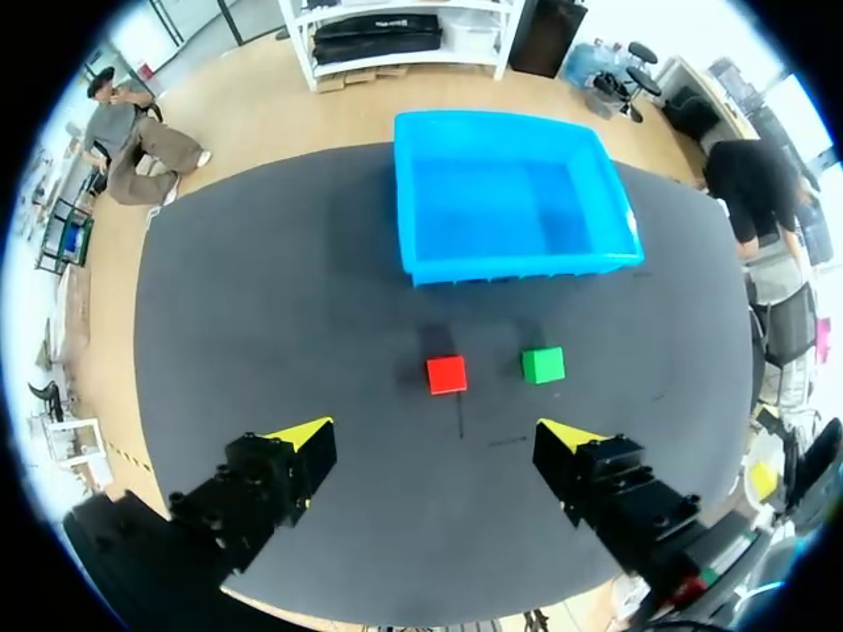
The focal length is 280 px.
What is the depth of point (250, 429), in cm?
23.4
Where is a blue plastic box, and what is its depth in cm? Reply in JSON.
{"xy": [507, 194], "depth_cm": 27.6}
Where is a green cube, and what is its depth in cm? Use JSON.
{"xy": [543, 365], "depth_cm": 23.3}
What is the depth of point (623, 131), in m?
1.18
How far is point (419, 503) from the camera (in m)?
0.24
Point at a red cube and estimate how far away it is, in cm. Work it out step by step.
Pixel: (445, 371)
Opposite edges: (428, 377), (466, 372)
Size in the image = √((466 - 428)² + (377 - 372)²) = 38 px
True size ≈ 3.2 cm
Distance = focal length · true size / size in the image = 280 · 3.2 / 38 = 23.6 cm
